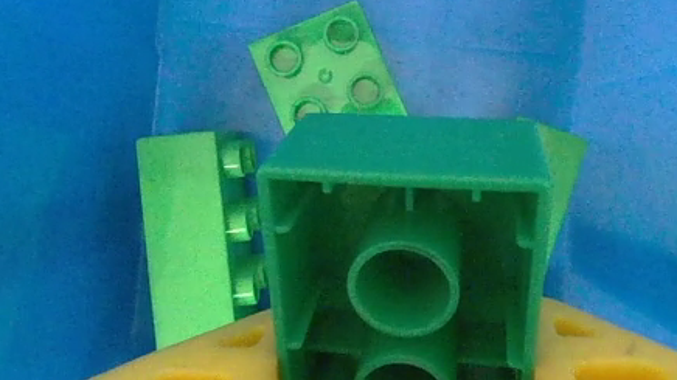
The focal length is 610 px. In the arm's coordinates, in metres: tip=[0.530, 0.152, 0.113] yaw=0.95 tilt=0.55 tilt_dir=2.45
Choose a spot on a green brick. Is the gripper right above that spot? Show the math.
Green brick: at (407, 278)
Where the gripper would land: (403, 337)
Gap right in the picture ≈ 0.000 m
Gap up in the picture ≈ 0.011 m
Picture right, in the arm's axes = (cos(yaw), sin(yaw)) = (cos(0.95), sin(0.95)) = (0.582, 0.813)
Picture up, in the arm's axes = (-sin(yaw), cos(yaw)) = (-0.813, 0.582)
Move = gap right × picture right + gap up × picture up = 0.000 × (0.582, 0.813) + 0.011 × (-0.813, 0.582) = (-0.009, 0.006) m
Goal = tip + move = (0.530, 0.152) + (-0.009, 0.006) = (0.521, 0.158) m
Distance to move = √((-0.009)² + 0.006²) = 0.011 m
Lined up (within 0.02 m)? 0.011 < 0.02, so yes
